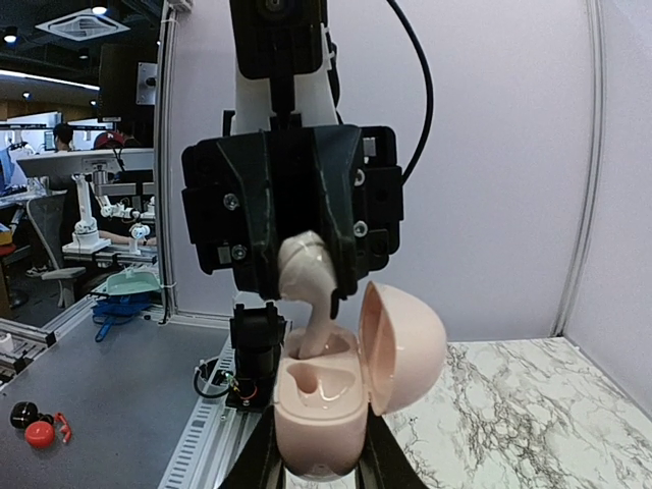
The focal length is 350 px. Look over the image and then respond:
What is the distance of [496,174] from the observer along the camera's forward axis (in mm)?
717

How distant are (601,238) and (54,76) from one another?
18.338 ft

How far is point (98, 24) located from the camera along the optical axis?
2.88 metres

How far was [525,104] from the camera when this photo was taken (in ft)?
2.21

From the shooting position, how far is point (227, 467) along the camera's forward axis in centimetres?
38.9

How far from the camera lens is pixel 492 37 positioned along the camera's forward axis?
63.5cm

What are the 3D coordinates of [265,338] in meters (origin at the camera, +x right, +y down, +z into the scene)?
(-0.080, 0.151, 0.530)

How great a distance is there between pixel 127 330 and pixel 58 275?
78.8 centimetres

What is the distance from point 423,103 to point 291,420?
0.74m

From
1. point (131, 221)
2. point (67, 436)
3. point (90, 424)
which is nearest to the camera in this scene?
point (67, 436)

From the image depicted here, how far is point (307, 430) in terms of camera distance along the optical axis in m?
0.06

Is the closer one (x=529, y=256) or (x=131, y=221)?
(x=529, y=256)

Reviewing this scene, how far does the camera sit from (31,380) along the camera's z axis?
460 millimetres

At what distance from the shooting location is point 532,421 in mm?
465

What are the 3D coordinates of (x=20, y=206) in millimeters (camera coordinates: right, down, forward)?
(-2911, -352, 2586)

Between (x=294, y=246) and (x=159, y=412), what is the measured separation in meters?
0.53

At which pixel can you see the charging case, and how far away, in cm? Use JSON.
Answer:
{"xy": [318, 413], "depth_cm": 6.4}

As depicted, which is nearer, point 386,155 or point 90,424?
point 386,155
